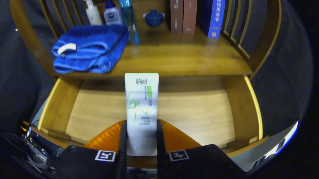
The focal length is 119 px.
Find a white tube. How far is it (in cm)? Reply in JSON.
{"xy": [141, 109], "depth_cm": 13.0}
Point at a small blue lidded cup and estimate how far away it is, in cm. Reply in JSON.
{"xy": [154, 17], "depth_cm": 34.2}
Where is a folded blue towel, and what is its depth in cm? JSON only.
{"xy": [89, 48], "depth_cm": 24.1}
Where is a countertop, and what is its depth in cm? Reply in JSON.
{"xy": [176, 62], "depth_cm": 24.9}
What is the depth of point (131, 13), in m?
0.34
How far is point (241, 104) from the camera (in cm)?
21.4
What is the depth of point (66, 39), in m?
0.25
